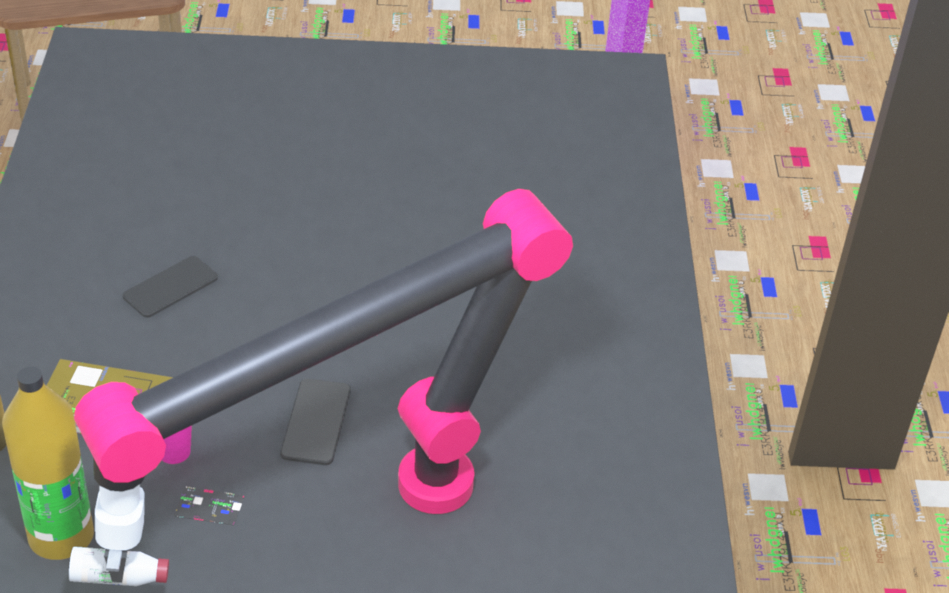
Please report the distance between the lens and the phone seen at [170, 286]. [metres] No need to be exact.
~2.6m
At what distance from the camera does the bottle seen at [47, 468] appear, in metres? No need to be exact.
~2.1m
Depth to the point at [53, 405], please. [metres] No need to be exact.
~2.0m
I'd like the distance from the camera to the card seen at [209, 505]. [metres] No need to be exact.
~2.3m
